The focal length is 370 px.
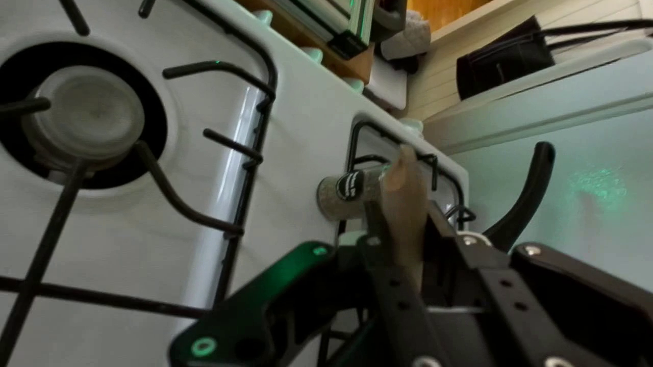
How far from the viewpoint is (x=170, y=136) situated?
0.932 feet

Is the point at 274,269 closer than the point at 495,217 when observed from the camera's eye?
Yes

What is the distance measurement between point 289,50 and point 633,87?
0.48m

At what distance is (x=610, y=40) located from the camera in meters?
1.24

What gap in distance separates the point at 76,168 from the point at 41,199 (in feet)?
0.17

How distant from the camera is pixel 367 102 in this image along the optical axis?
0.42m

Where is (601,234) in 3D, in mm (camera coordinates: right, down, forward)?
(355, 65, 489)

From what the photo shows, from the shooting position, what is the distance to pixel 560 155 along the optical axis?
55.8 cm

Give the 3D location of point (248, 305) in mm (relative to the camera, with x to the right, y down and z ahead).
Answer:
(-20, 31, 95)

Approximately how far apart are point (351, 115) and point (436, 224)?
269 mm

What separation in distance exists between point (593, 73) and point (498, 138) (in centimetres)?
15.8

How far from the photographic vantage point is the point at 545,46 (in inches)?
52.78

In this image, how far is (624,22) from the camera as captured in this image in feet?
3.94

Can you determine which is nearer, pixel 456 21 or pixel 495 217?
pixel 495 217

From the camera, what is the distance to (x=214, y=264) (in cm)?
27.9

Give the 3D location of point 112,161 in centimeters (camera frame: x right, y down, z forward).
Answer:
(-14.9, -1.6, 25.8)

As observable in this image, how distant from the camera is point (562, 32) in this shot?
1329 millimetres

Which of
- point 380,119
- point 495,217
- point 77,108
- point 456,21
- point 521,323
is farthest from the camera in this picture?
point 456,21

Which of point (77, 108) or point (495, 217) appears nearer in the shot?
point (77, 108)

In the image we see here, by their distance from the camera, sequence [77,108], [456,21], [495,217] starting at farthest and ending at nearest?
[456,21] > [495,217] > [77,108]

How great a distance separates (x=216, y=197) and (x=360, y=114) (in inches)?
7.42

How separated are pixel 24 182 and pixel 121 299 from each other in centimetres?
9.2

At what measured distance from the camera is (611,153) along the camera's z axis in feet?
1.68
